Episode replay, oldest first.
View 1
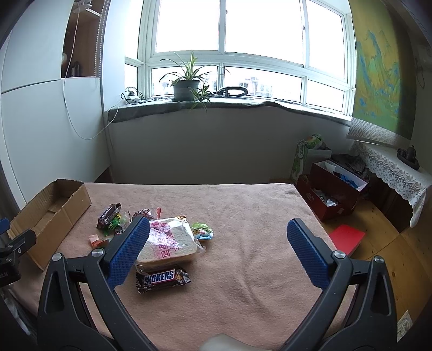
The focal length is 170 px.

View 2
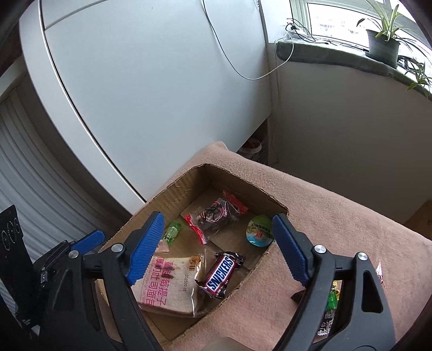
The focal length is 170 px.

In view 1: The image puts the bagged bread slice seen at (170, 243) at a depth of 23cm.
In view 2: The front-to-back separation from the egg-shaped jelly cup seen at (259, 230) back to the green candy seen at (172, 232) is 5cm.
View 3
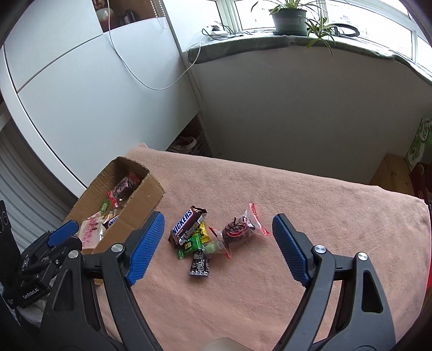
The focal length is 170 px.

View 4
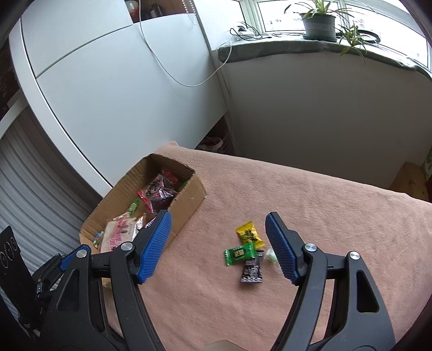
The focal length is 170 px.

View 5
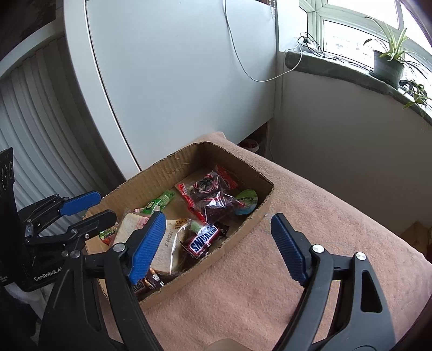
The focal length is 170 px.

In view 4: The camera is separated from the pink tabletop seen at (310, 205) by 24cm.
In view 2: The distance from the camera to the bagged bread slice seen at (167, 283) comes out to 16cm.
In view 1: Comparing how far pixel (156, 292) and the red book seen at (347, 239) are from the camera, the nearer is pixel (156, 292).
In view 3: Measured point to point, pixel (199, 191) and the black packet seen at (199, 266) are 14cm apart.
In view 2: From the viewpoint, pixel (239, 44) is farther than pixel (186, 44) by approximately 11cm.
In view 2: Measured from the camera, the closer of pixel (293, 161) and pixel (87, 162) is pixel (87, 162).
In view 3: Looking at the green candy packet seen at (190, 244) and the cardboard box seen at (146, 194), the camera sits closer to the green candy packet.
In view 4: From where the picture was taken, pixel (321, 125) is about 58cm away.
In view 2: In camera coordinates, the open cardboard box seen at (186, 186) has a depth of 27cm.
